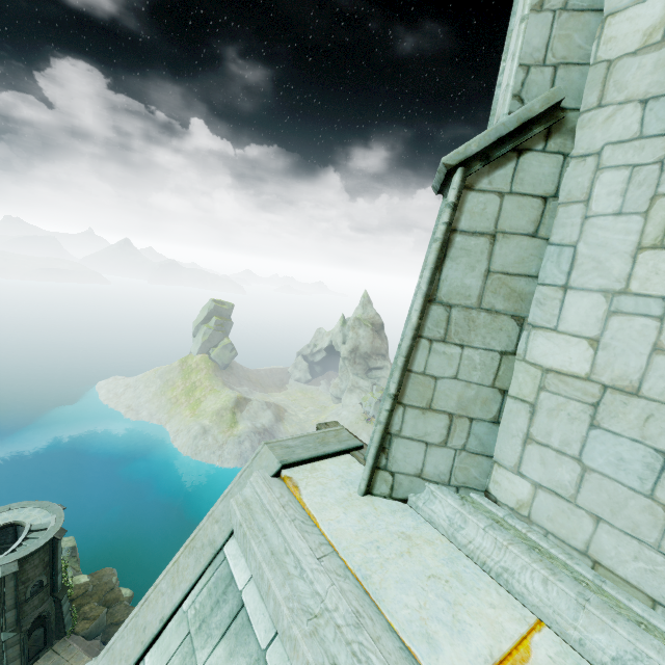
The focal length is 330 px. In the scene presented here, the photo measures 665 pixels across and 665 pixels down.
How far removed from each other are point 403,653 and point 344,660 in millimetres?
421

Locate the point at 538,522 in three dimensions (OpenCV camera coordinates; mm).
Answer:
(1863, 1713, 3004)

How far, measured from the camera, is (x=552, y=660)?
2244 millimetres

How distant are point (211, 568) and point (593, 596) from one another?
11.4ft

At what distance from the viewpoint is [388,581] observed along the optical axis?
265 centimetres

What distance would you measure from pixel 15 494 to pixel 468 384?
83.5 metres

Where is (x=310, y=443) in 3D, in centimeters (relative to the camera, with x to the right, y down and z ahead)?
(-30, 148, 444)

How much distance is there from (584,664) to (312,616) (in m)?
1.89

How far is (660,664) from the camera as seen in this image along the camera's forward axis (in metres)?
2.04

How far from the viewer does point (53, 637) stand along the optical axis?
1074 inches

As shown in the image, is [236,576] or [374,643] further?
[236,576]

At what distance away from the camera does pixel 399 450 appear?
11.6ft

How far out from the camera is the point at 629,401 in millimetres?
2494

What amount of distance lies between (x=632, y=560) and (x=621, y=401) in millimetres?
1175

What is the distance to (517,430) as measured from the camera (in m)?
3.16

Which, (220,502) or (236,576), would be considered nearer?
(236,576)

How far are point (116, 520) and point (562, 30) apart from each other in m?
68.3

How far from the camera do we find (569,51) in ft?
8.99

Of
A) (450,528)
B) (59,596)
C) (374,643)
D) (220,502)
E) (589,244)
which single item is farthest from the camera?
(59,596)

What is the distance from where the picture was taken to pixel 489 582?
278 cm

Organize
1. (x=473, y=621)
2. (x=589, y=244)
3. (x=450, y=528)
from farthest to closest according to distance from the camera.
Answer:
(x=450, y=528) → (x=589, y=244) → (x=473, y=621)

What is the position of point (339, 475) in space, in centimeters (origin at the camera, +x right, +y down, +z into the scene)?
(8, 170, 395)

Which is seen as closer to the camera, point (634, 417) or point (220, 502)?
point (634, 417)
